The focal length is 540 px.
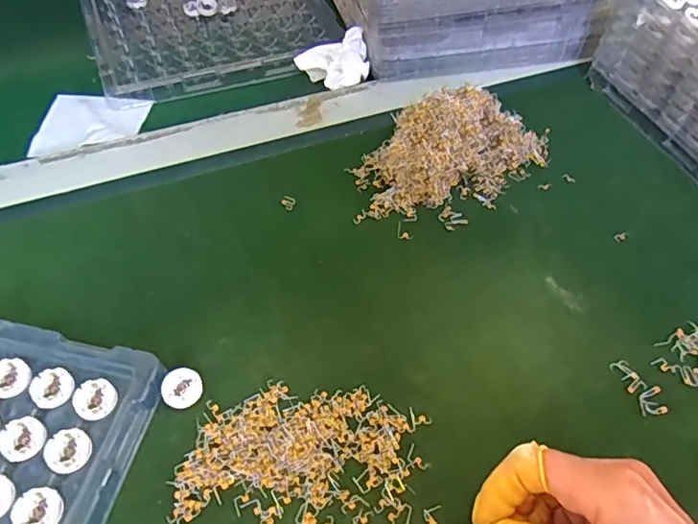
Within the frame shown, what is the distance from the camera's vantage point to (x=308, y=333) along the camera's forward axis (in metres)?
0.36

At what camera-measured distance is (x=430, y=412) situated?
332 mm

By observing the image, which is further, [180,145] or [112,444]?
[180,145]

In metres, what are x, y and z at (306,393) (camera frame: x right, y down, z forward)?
(-0.026, 0.082, 0.334)

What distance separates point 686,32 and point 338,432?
430mm

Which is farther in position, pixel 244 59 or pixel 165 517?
pixel 244 59

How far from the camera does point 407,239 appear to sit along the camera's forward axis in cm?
41.2

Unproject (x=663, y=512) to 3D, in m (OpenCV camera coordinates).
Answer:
(0.134, 0.107, 0.228)

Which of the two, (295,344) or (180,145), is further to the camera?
(180,145)

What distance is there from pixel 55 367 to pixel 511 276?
0.31 meters

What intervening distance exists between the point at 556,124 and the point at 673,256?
0.16 m

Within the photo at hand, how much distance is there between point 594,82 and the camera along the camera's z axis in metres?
0.54

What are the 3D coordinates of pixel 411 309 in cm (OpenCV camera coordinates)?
(4.4, 3.3, 37.8)

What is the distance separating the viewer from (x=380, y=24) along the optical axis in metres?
0.50

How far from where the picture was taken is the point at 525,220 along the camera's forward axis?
43.0cm

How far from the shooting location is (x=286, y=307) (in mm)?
372

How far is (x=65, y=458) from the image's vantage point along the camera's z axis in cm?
29.5

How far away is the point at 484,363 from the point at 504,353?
17 mm

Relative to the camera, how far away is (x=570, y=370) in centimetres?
35.1

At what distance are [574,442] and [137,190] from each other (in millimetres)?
361

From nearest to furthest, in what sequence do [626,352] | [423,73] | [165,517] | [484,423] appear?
[165,517] → [484,423] → [626,352] → [423,73]

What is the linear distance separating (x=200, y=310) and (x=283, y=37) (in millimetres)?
355

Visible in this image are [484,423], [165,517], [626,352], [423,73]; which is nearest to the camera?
[165,517]
